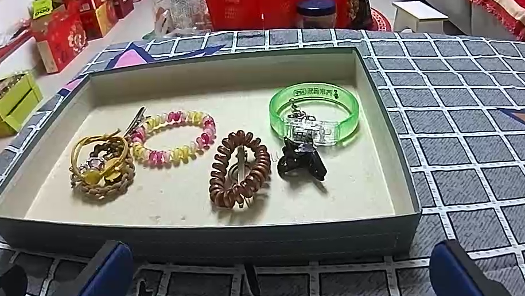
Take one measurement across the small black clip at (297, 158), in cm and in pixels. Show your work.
Physical size ≈ 2.9 cm
Edge pixels: (281, 157), (322, 161)
Size in pixels = √((322 - 281)² + (161 - 157)²) = 41 px
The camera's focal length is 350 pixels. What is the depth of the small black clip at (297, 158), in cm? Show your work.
Depth = focal length × physical size / size in pixels = 350 × 2.9 / 41 = 24.8 cm
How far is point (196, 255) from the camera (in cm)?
19.0
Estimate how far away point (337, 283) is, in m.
0.182
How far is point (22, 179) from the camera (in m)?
0.235
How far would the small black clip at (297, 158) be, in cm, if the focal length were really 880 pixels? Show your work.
Depth = focal length × physical size / size in pixels = 880 × 2.9 / 41 = 62.2 cm
